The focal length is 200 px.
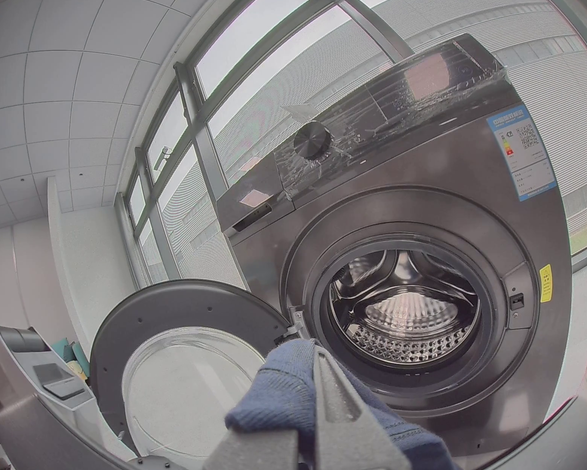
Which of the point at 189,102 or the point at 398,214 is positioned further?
the point at 189,102

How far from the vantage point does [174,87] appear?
174.4 centimetres

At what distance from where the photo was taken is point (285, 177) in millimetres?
323

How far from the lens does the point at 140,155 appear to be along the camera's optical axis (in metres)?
2.47

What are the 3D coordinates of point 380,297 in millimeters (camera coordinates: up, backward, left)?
(-199, -572, -278)

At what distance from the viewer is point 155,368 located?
254 millimetres

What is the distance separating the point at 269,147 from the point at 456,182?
1237 mm

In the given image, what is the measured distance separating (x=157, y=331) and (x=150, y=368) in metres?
0.07

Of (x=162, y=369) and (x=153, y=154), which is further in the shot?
(x=153, y=154)

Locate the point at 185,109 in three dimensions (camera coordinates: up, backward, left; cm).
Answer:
(117.1, -151.6, 100.8)

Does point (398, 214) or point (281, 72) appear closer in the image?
point (398, 214)

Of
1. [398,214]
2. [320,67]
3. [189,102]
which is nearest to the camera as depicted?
[398,214]

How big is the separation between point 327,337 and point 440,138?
38.8cm

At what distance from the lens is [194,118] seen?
152.2cm

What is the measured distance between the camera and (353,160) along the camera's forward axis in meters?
0.26

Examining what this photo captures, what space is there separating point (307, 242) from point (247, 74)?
5.232 ft

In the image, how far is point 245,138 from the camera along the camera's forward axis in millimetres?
1384

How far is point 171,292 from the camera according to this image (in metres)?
0.30

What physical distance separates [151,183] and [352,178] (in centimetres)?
312.3

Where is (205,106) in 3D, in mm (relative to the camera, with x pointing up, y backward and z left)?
(1158, -1507, 804)

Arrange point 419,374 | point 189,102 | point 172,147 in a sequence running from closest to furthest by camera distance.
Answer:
point 419,374, point 189,102, point 172,147

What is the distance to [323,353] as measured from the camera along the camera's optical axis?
76mm

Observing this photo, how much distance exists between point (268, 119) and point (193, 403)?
4.812 feet
